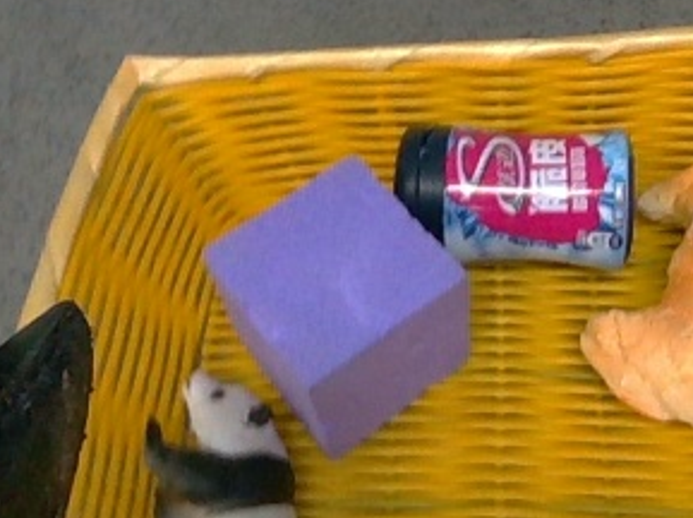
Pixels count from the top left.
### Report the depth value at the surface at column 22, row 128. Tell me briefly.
Estimated at 42.4 cm.

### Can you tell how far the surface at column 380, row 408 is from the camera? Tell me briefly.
Maybe 30.5 cm.

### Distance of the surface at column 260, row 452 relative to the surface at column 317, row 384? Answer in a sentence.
I get 3.9 cm.

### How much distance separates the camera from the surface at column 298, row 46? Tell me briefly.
About 42.6 cm from the camera.

